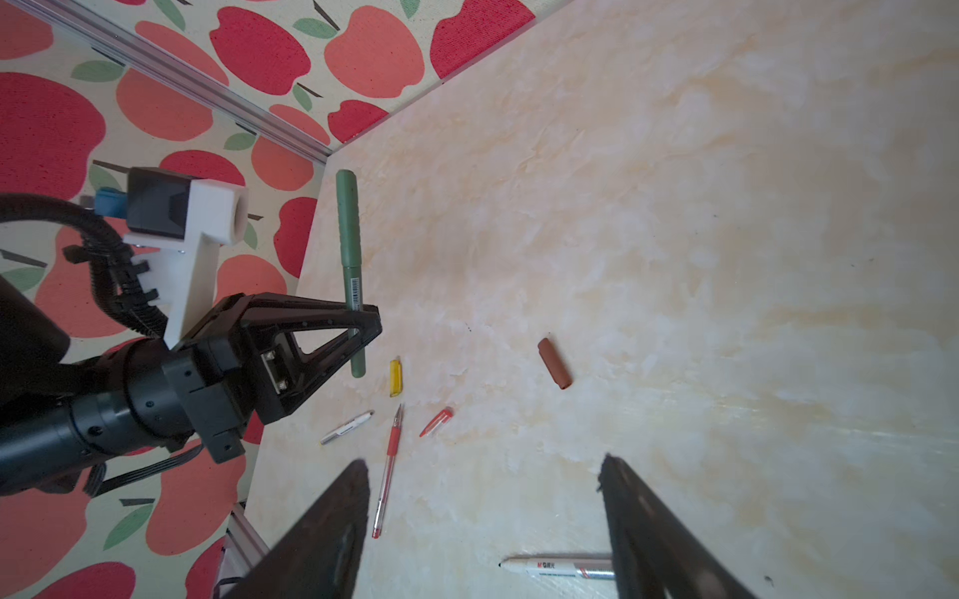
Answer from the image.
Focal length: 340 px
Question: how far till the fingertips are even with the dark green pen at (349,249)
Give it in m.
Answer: 0.128 m

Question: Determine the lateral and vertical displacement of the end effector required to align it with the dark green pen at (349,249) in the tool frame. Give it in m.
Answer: left: 0.082 m and up: 0.017 m

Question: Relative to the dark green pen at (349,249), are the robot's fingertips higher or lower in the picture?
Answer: lower

